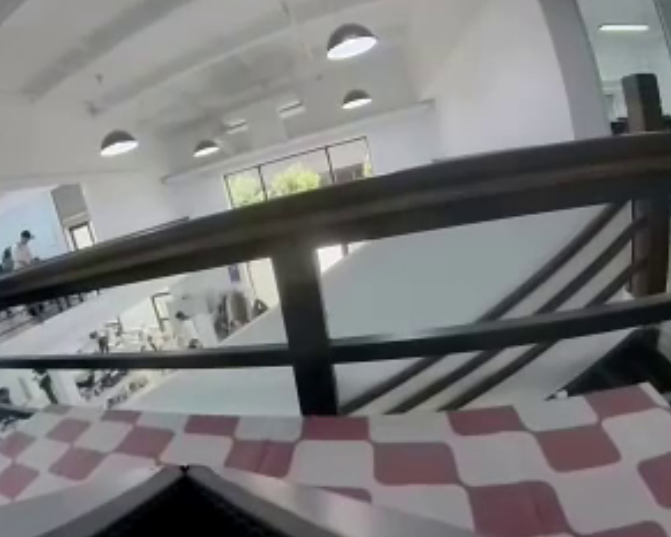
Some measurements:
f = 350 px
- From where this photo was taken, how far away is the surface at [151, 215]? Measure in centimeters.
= 486.9
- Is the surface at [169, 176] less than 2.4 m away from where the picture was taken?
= No
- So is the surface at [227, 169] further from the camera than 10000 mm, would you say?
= No
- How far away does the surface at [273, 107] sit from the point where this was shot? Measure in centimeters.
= 533.0
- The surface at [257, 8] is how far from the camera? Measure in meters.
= 3.688
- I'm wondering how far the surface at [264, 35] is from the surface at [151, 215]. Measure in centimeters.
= 309.2
